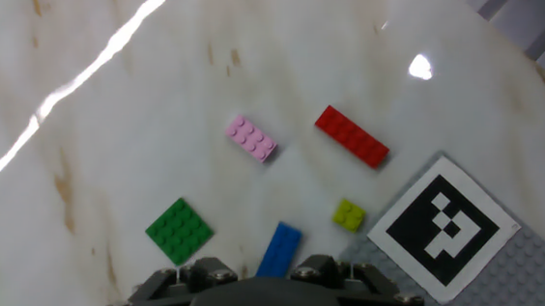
**Question:** What's the depth to the spot at pixel 171,44? (Unit: inches) Format: JSON
**Answer:** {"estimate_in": 11.6}

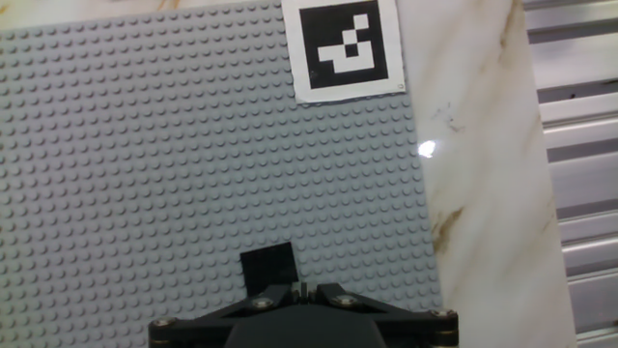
**Question:** What's the depth to the spot at pixel 595,21? (Unit: inches) Format: JSON
**Answer:** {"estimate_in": 11.7}

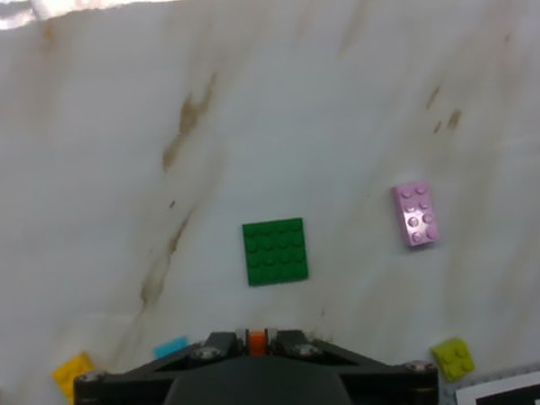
**Question:** What's the depth to the spot at pixel 525,69? (Unit: inches) Format: JSON
**Answer:** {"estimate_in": 11.3}

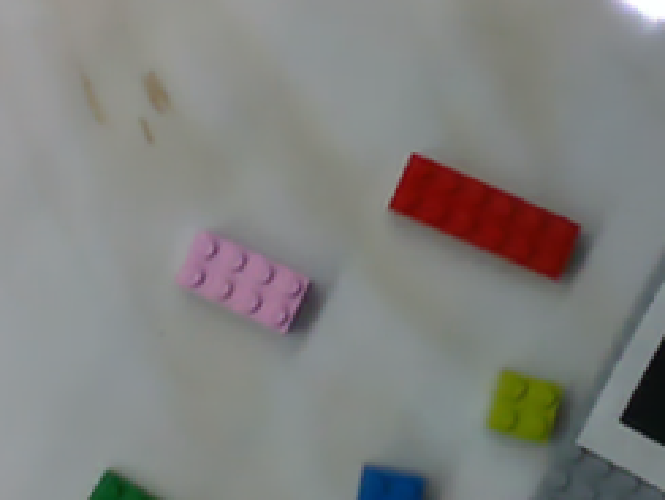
**Question:** What's the depth to the spot at pixel 660,129? (Unit: inches) Format: JSON
**Answer:** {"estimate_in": 12.8}

